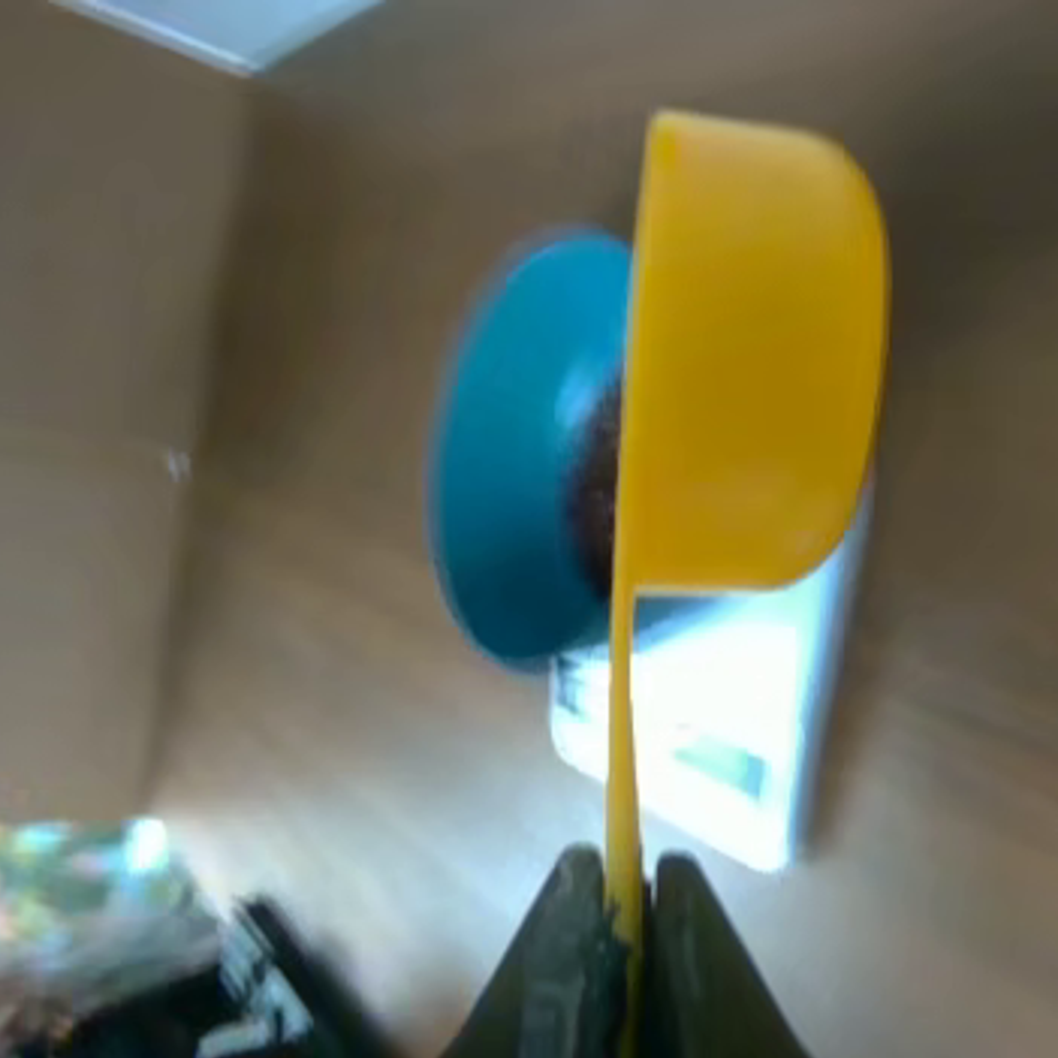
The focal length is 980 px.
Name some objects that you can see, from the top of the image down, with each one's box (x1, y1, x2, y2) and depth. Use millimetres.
teal bowl: [428, 232, 630, 669], 438 mm
white kitchen scale: [549, 497, 871, 871], 397 mm

